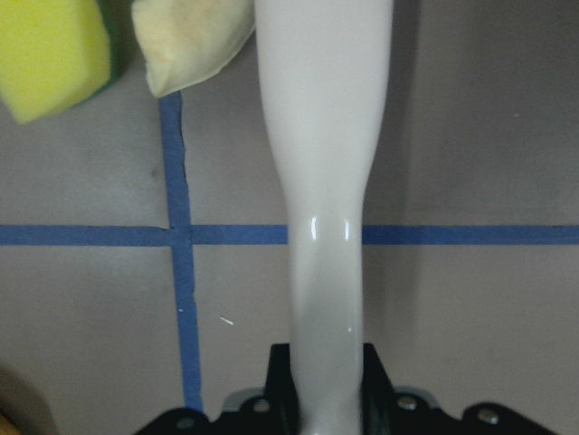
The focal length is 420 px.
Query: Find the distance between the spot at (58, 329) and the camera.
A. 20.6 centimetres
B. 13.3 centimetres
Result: A
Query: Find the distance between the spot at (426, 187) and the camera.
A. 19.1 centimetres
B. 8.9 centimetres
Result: A
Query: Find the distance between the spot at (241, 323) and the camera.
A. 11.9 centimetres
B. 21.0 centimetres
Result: B
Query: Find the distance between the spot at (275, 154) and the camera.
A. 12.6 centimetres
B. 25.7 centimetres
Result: A
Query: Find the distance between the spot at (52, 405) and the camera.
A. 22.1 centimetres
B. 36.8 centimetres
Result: A
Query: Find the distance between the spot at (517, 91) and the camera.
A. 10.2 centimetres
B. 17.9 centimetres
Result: B
